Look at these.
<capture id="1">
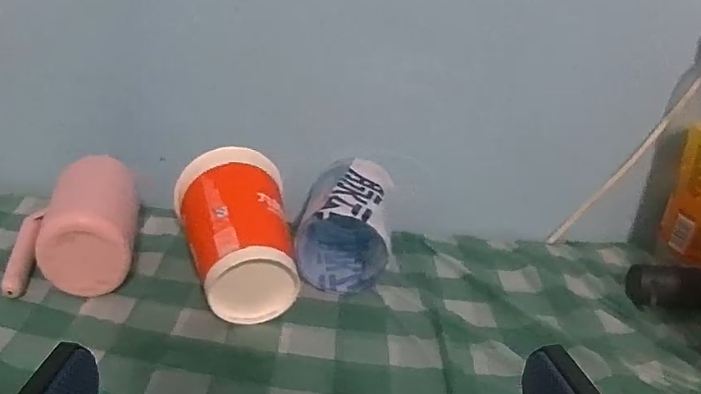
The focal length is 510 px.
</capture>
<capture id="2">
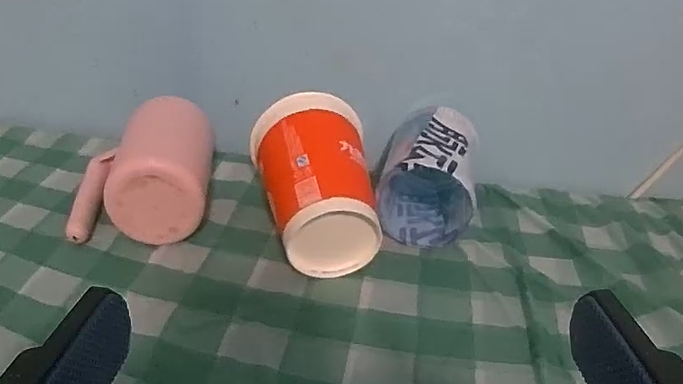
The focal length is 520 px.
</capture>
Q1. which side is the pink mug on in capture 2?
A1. left

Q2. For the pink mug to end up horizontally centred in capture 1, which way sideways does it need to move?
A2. right

